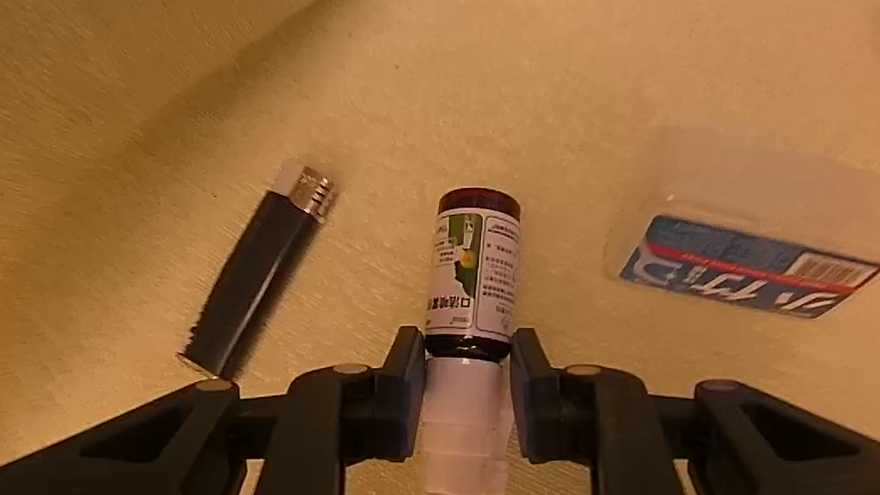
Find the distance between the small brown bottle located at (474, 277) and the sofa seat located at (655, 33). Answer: ~0.164m
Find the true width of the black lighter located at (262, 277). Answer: ~0.021m
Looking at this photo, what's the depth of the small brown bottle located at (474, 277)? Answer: ~0.157m
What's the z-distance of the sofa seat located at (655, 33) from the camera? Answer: ~0.268m
